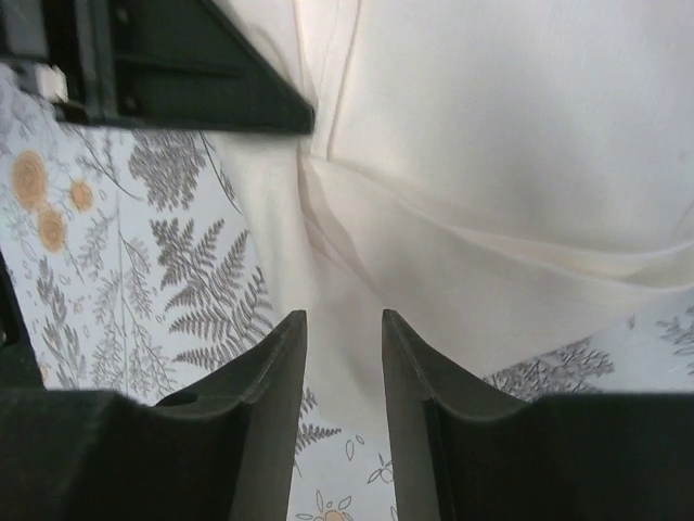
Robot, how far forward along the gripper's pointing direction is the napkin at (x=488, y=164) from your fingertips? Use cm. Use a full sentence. The remaining forward travel before the fingers are even with the napkin at (x=488, y=164) is 5.9 centimeters.
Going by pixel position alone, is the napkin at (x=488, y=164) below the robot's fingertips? No.
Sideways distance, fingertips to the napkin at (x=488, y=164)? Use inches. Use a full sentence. The left/right displacement of the napkin at (x=488, y=164) relative to the tool tip is 2.3 inches right.
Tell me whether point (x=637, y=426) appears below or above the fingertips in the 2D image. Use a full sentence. In the 2D image, point (x=637, y=426) is below the fingertips.
